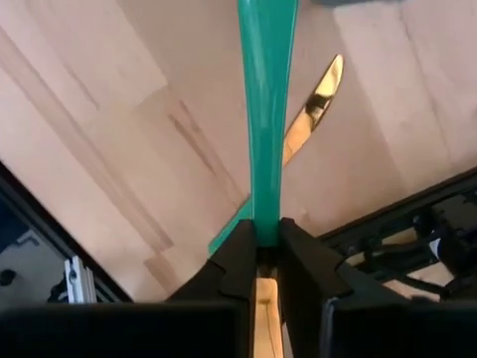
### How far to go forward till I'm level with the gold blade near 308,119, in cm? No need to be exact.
~19 cm

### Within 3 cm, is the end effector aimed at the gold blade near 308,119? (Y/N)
N

